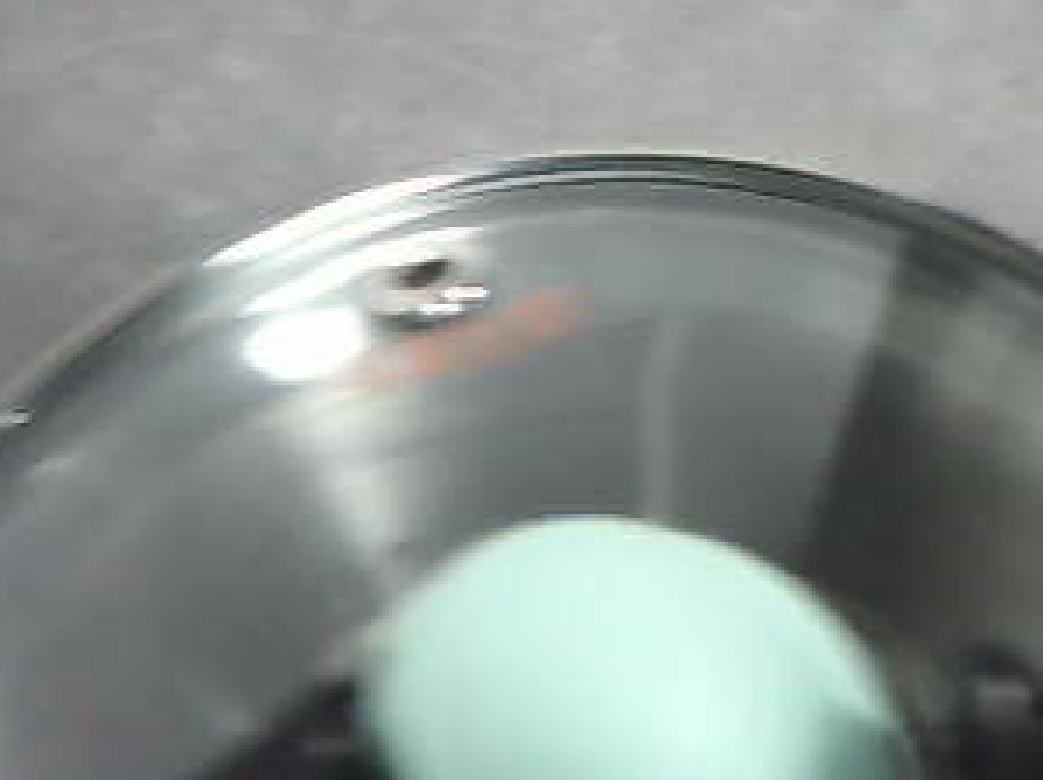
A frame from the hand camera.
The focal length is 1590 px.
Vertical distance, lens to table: 29.3 centimeters
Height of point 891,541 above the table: 12.4 centimeters
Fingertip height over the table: 17.3 centimeters
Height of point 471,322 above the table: 13.9 centimeters
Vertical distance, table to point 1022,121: 0.0 centimeters
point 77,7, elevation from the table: 0.0 centimeters
